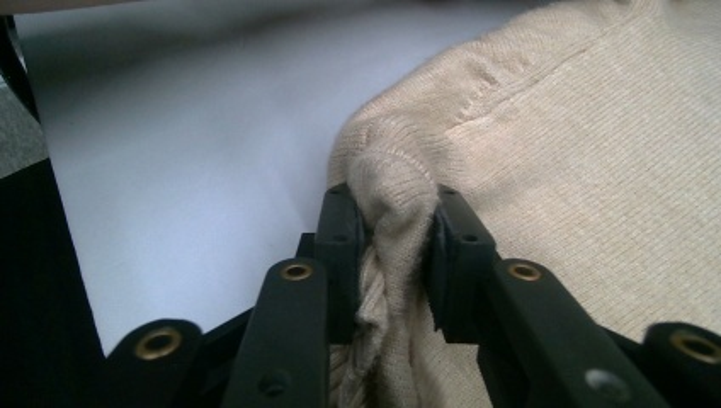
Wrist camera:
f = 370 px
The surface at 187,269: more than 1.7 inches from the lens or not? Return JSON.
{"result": true}
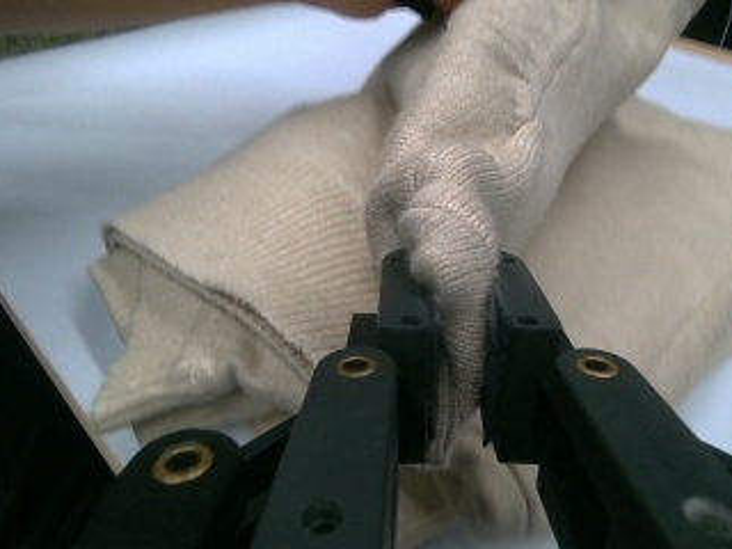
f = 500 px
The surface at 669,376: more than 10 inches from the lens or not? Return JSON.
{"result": false}
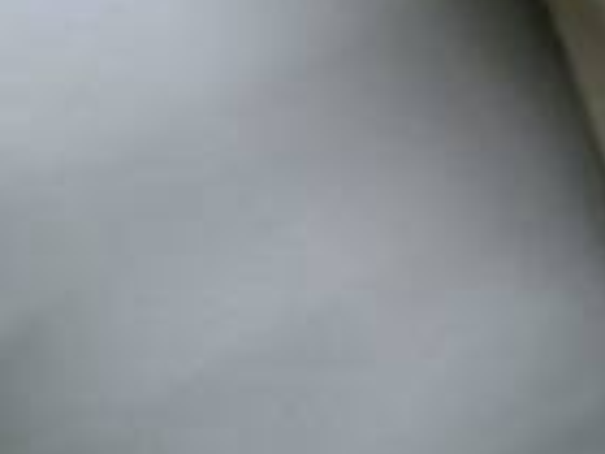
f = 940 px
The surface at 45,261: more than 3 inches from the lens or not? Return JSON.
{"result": true}
